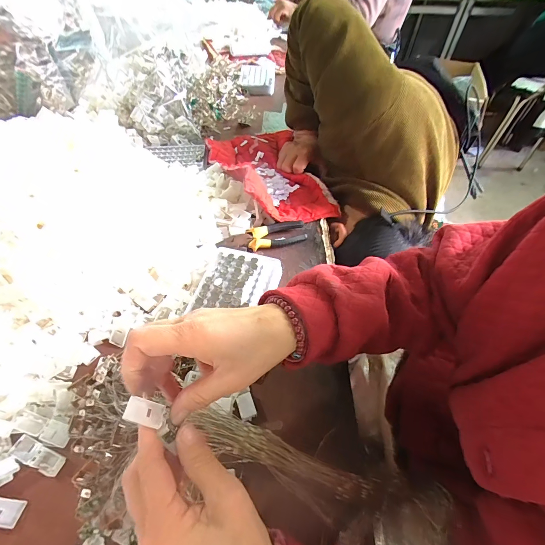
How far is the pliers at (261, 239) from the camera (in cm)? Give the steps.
Edge pixels: (218, 247), (303, 233)
Physical size across the view ≈ 13.9 cm
Size in the image = √((303 − 218)² + (247 − 233)²) = 86 px
Focal length ≈ 290 px
Distance = focal length × physical size ÷ size in the image = 290 × 13.9 ÷ 86 = 46.9 cm
